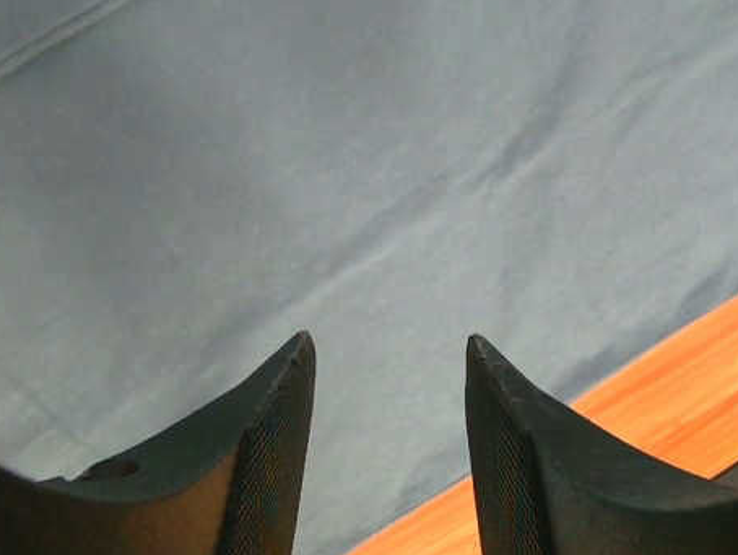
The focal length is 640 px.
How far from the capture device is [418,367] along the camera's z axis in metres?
0.26

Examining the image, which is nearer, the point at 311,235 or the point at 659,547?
the point at 659,547

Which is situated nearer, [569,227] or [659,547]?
[659,547]

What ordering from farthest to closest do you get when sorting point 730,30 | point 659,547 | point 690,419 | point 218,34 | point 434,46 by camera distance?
point 690,419, point 730,30, point 434,46, point 218,34, point 659,547

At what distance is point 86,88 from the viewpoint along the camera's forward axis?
0.17 meters

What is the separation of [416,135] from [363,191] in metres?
0.03

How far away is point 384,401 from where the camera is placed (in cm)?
26.3

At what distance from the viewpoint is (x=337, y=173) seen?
206 mm

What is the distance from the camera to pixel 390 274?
0.23 meters

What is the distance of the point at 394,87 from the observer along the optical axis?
7.81 inches

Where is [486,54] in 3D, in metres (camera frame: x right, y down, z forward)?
(0.038, -0.073, 0.204)

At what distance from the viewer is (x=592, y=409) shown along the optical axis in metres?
0.32

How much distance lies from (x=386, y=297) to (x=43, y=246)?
0.375 feet

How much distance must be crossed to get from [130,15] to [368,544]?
249 millimetres

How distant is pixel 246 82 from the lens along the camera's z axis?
0.18 meters

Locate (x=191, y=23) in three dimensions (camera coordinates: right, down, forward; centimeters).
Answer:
(-4.8, -6.8, 17.0)

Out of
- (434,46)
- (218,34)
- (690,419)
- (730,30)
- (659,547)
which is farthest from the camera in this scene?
(690,419)

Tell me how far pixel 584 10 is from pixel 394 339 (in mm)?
136

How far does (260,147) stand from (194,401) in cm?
9.7

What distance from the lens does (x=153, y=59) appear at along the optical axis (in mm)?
172

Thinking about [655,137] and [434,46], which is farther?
[655,137]

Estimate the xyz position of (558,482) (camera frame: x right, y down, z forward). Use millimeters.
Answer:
(21, 23, 69)

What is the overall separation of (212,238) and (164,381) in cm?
5.6
